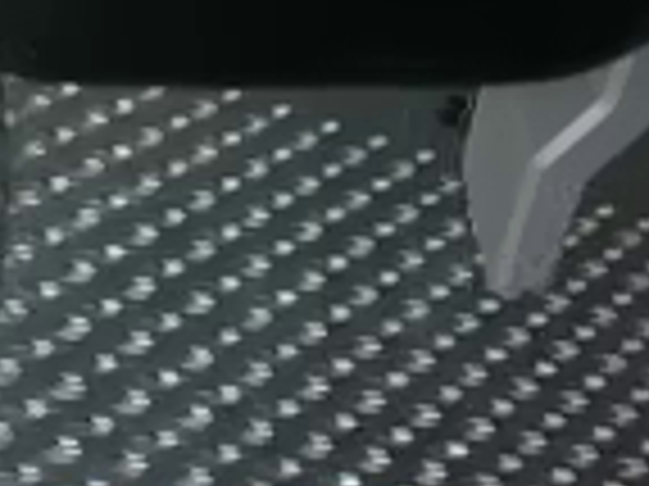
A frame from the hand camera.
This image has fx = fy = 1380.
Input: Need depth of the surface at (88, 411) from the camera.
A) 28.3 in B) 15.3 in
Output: B) 15.3 in
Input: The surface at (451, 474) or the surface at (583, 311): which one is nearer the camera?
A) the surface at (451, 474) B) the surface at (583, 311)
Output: A) the surface at (451, 474)
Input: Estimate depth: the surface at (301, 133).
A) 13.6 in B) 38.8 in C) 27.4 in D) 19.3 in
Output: D) 19.3 in
